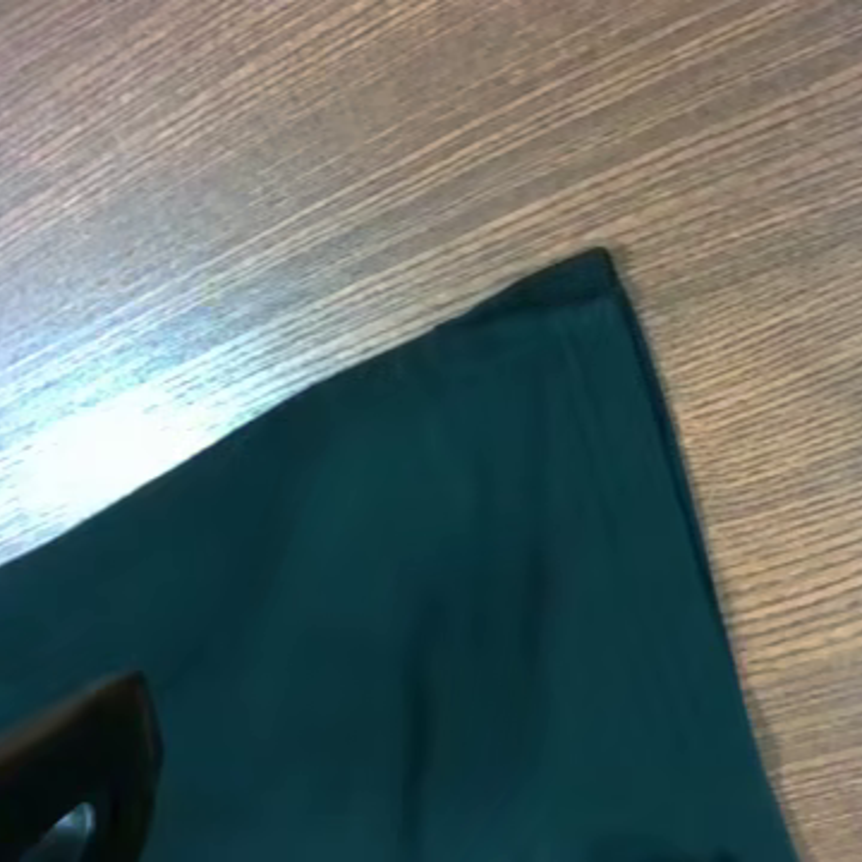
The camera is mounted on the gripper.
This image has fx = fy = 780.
Sideways, where's the dark green garment @ x=398, y=595 compared to the fingertips? Round it.
Just about 5 cm to the left.

Along the viewing direction, how far away is the dark green garment @ x=398, y=595? Round it.
It's roughly 23 cm from the lens.

